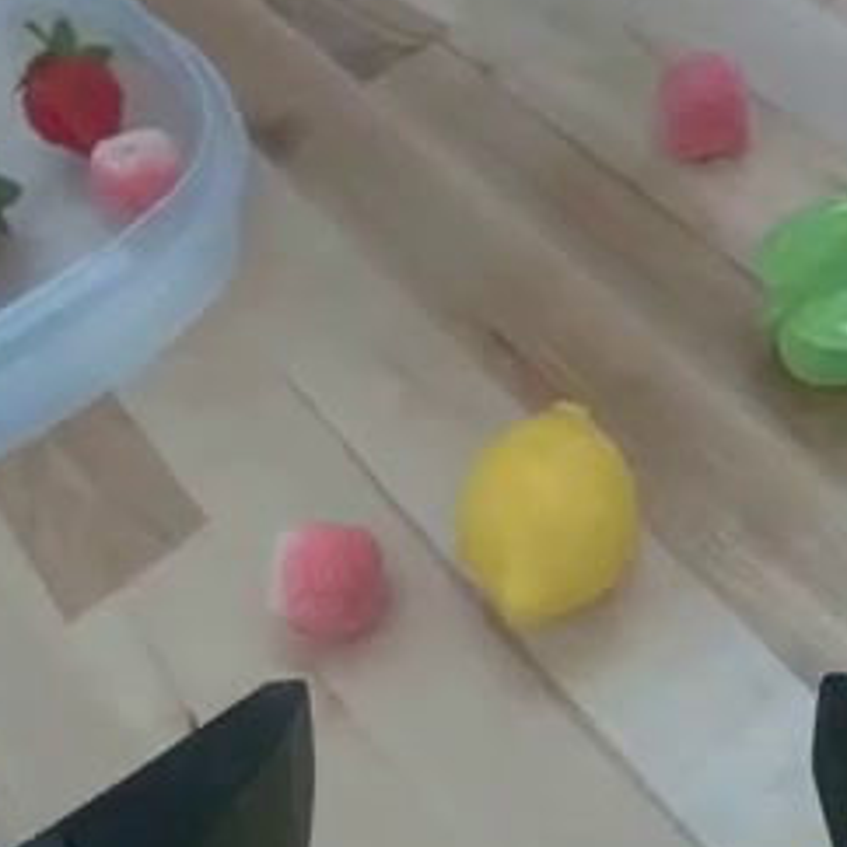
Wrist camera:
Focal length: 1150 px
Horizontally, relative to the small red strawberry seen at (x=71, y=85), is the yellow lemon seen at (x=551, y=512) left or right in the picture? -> right
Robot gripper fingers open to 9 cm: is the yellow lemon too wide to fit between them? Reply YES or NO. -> NO.
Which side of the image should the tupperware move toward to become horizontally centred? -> right
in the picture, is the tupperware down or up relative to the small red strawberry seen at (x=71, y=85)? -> down
